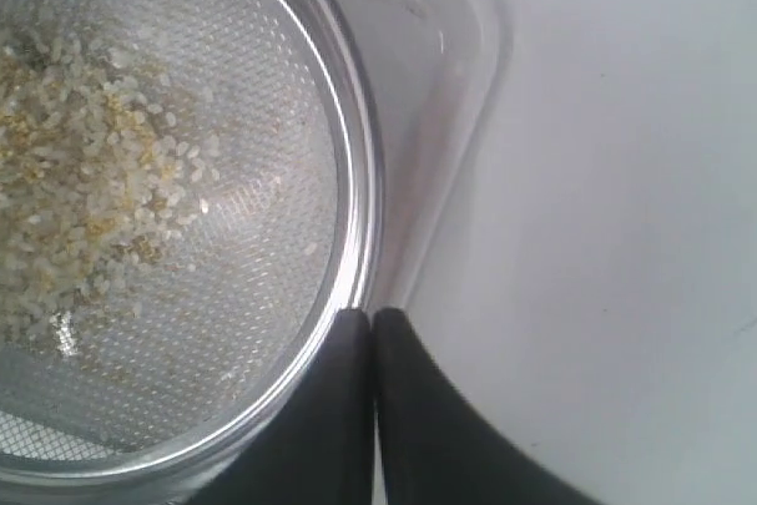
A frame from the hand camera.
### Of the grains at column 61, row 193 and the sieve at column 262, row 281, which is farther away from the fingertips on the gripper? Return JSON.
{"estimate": "grains"}

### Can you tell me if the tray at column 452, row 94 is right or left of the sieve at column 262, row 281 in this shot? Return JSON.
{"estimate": "right"}

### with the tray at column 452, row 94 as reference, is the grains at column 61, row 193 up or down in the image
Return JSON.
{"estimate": "down"}

